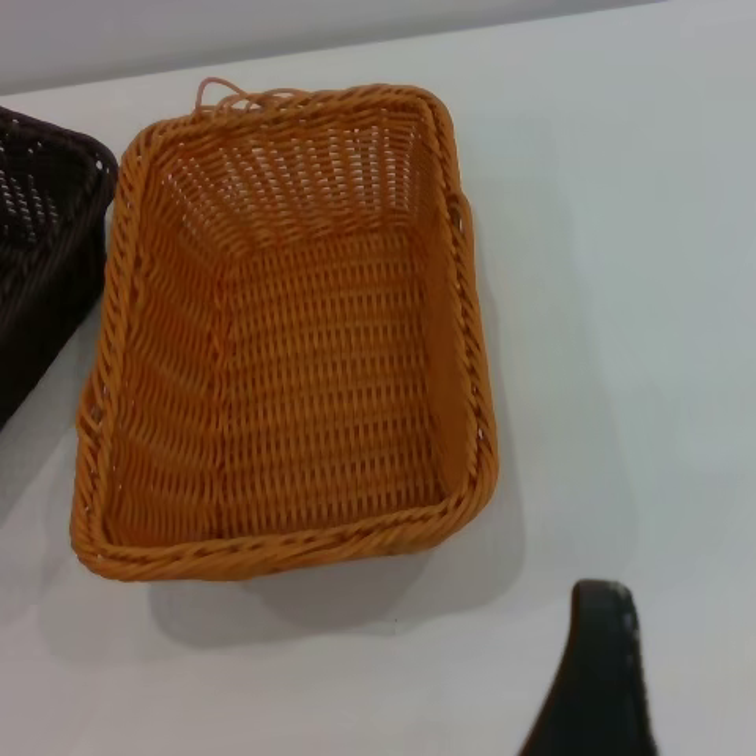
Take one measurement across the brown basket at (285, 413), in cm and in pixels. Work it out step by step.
Real size ≈ 20.1 cm
Edge pixels: (103, 329), (481, 329)
Size in the image = 481 - 103 = 378 px
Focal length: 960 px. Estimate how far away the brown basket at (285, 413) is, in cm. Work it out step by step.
Distance from the camera = focal length × real size / size in the image = 960 × 20.1 / 378 = 51.0 cm
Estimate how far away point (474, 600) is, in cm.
48.7
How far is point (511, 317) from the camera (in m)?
0.58
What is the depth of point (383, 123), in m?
0.59
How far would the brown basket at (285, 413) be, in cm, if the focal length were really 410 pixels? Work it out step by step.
Distance from the camera = focal length × real size / size in the image = 410 × 20.1 / 378 = 21.8 cm
